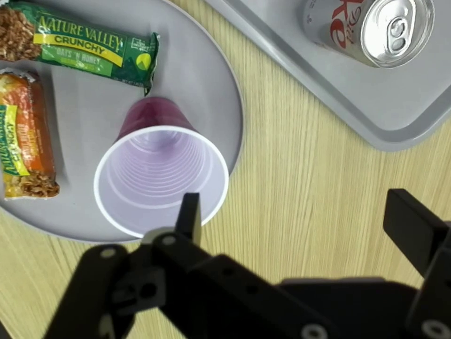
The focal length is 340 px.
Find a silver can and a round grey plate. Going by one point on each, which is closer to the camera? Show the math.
Silver can: pixel (377, 29), depth ≈ 23.2 cm
Round grey plate: pixel (90, 100), depth ≈ 31.6 cm
Compare the depths: 23.2 < 31.6
Answer: silver can
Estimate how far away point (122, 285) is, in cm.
10.7
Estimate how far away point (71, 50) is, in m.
0.269
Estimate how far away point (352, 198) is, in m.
0.437
